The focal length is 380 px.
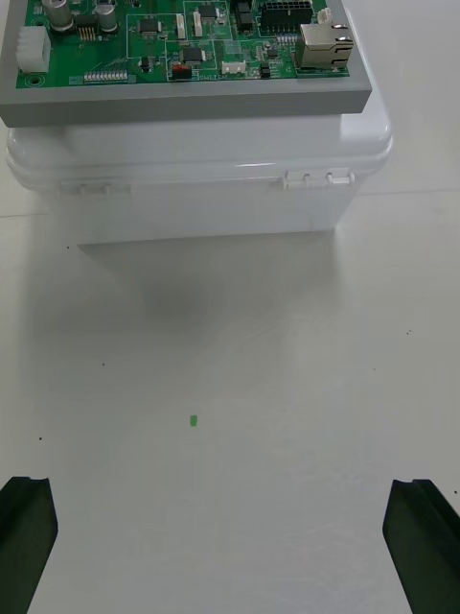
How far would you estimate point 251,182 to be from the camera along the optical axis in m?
0.258

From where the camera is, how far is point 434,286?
1.095 feet

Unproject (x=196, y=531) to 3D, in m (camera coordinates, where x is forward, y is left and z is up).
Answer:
(0.258, 0.019, -0.154)

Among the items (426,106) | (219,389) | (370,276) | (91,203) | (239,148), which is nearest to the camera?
(239,148)

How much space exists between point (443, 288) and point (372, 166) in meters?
0.148

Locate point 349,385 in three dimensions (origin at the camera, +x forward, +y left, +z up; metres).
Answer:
(0.300, -0.099, -0.061)

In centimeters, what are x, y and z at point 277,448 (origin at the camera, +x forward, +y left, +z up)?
(28.1, -3.9, -10.5)

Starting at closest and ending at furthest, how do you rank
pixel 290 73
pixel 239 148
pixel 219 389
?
pixel 290 73
pixel 239 148
pixel 219 389

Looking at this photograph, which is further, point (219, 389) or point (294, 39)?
point (219, 389)

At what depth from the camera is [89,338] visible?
30.2 centimetres

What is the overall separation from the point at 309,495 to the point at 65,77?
0.985 ft

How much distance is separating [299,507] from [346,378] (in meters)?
0.102

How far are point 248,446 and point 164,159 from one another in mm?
209

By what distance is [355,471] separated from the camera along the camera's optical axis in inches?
10.89

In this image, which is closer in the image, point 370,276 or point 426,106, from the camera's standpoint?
point 370,276

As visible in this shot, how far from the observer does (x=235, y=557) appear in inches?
9.97

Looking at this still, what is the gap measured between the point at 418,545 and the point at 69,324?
0.283 m

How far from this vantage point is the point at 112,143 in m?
0.219

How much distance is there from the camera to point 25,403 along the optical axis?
0.923ft

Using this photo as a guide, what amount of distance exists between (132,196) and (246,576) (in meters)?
0.268

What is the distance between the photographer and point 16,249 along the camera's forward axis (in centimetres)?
32.7

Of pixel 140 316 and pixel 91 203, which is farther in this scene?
pixel 140 316

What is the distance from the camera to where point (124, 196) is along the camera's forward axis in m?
0.255
